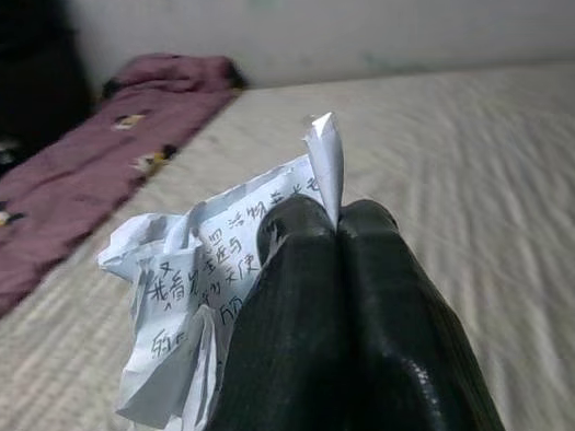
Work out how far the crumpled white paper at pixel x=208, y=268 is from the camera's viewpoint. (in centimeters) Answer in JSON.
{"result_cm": 12.7}

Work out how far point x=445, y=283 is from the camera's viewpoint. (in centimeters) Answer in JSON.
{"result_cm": 56.0}

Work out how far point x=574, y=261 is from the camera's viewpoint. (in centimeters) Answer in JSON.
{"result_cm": 55.1}

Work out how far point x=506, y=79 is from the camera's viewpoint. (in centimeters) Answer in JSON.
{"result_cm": 105.8}

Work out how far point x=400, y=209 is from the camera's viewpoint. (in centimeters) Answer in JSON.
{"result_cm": 70.7}

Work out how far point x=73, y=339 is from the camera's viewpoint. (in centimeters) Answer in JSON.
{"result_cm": 61.3}

